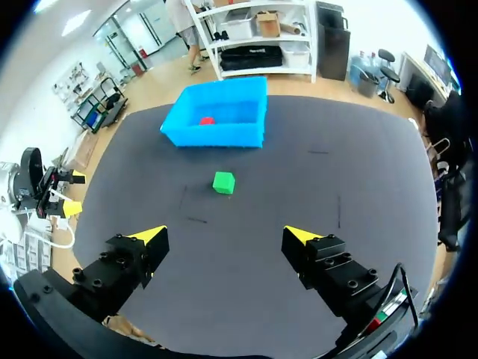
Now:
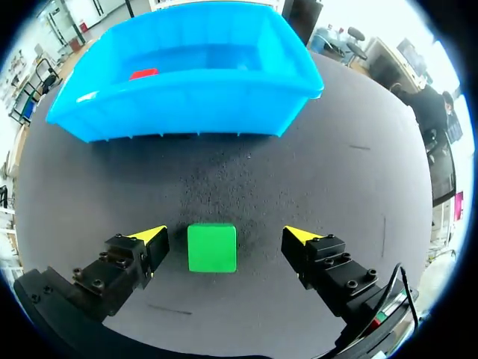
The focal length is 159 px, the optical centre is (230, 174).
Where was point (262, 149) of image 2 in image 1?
[253, 153]
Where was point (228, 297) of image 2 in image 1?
[227, 213]
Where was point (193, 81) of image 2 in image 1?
[222, 128]
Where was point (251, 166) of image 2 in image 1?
[247, 159]
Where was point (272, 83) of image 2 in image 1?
[244, 127]
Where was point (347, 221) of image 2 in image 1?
[296, 188]
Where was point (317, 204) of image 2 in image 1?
[276, 177]
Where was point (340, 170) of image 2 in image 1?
[295, 163]
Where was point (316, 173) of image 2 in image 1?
[278, 163]
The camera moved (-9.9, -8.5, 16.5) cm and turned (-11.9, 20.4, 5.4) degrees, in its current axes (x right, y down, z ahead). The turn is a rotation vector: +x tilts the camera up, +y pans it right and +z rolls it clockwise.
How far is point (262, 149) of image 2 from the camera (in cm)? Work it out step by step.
Same point in image 1: (253, 153)
Lens distortion: small
Without the rotation = (253, 153) rotated by (11.9, -20.4, -5.4) degrees = (191, 118)
Shift in x = 191 − 262 = -71 px
Pixels from centre = 191 − 230 = -39 px
Depth = (focal length × move right − pixels from centre × move ahead) ÷ shift = (159 × (-9.9) − (-39) × 16.5) ÷ (-71) = (-1574.1 − (-643.5)) ÷ (-71) = -930.6 ÷ (-71) = 13.1 cm
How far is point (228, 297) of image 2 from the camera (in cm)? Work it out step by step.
Same point in image 1: (227, 213)
Lens distortion: too large to triangulate
Depth by eye ≈ 10.2 cm
